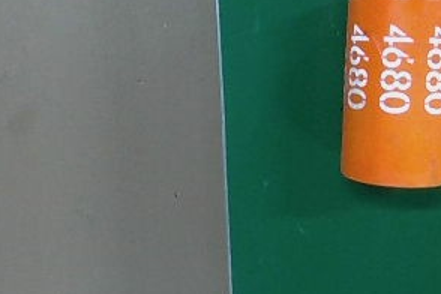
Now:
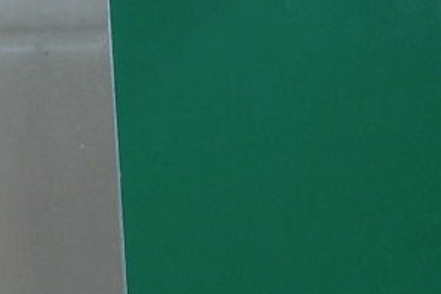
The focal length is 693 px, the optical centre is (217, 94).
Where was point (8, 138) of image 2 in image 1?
[93, 17]
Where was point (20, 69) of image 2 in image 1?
out of view
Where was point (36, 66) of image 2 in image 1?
out of view
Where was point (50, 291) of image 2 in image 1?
[133, 166]
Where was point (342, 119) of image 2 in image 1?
out of view
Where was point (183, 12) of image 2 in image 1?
out of view
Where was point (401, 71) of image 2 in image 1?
out of view
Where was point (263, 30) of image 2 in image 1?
out of view
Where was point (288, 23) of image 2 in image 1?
out of view
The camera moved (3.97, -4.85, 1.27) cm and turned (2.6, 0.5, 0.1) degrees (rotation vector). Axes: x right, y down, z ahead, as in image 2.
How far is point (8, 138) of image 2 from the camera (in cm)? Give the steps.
Same point in image 1: (93, 17)
Lens distortion: small
With the camera's turn undone = (93, 17) rotated by (-2.6, -0.5, -0.1) degrees = (87, 49)
Disparity in y = 49 − 138 = -89 px
Pixels from centre = 49 − 94 = -45 px
Depth = (focal length × move down − pixels from centre × move ahead) ÷ disparity = (693 × (-4.85) − (-45) × 1.27) ÷ (-89) = (-3361.05 − (-57.15)) ÷ (-89) = -3303.9 ÷ (-89) = 37.1 cm
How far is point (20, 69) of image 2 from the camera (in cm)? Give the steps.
Same point in image 1: out of view, so can't triangulate
Depth ≈ 36.8 cm
